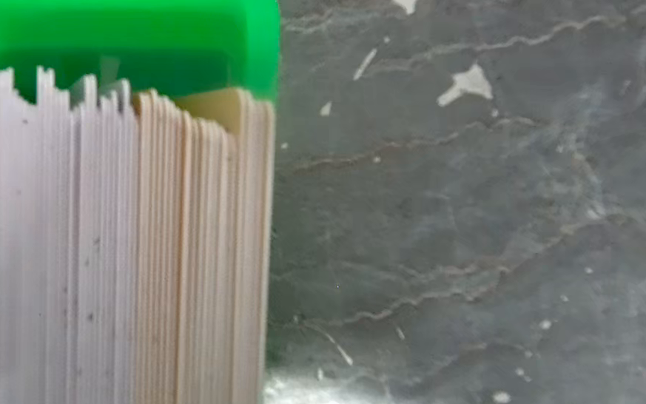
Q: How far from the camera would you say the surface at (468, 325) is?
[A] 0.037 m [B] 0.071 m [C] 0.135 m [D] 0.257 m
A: [C] 0.135 m
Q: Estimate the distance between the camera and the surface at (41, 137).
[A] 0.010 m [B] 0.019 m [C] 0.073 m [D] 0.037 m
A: [C] 0.073 m
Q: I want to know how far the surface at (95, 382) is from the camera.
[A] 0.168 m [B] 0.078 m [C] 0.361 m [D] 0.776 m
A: [B] 0.078 m
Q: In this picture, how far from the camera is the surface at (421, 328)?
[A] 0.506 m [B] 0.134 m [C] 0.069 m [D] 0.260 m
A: [B] 0.134 m
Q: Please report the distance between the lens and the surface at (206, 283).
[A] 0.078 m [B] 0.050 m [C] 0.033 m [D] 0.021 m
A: [A] 0.078 m
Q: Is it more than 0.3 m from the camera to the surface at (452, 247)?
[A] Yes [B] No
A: [B] No
